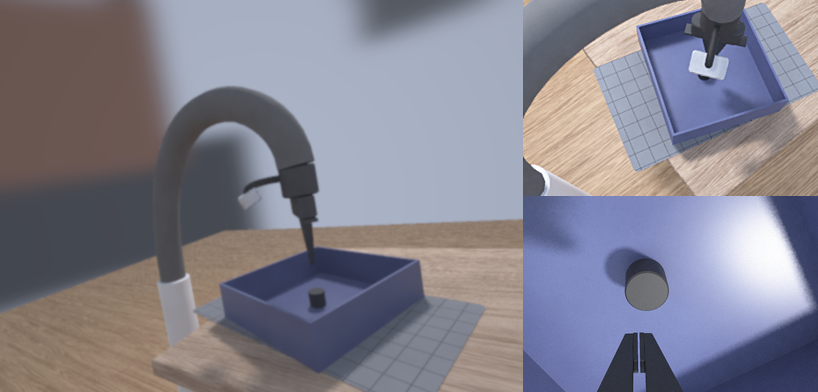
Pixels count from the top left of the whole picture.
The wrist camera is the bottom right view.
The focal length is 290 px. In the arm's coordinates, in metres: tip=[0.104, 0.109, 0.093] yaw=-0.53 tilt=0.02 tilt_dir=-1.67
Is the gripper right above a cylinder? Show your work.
Cylinder: at (646, 284)
Where the gripper would land: (637, 292)
Error right in the image: about 0.006 m
Error up in the image: about 0.005 m
Image right, in the arm's axes = (cos(yaw), sin(yaw)) = (cos(-0.53), sin(-0.53)) = (0.863, -0.506)
Image up, in the arm's axes = (-sin(yaw), cos(yaw)) = (0.506, 0.863)
Move = error right * image right + error up * image up = 0.006 * (0.863, -0.506) + 0.005 * (0.506, 0.863) = (0.008, 0.001) m
New position = tip + move = (0.104, 0.109) + (0.008, 0.001) = (0.112, 0.110) m
Length of the move = sqrt(0.008^2 + 0.001^2) = 0.008 m
Lined up (within 0.02 m)? 0.008 < 0.02, so yes
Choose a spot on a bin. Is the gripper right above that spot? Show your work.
Bin: at (578, 312)
Where the gripper would land: (637, 292)
Error right in the image: about -0.050 m
Error up in the image: about -0.032 m
Image right, in the arm's axes = (cos(yaw), sin(yaw)) = (cos(-0.53), sin(-0.53)) = (0.863, -0.506)
Image up, in the arm's axes = (-sin(yaw), cos(yaw)) = (0.506, 0.863)
Move = error right * image right + error up * image up = -0.050 * (0.863, -0.506) + (-0.032) * (0.506, 0.863) = (-0.059, -0.002) m
New position = tip + move = (0.104, 0.109) + (-0.059, -0.002) = (0.045, 0.107) m
Length of the move = sqrt((-0.059)^2 + (-0.002)^2) = 0.059 m
Lined up (within 0.02 m)? 0.059 >= 0.02, so no
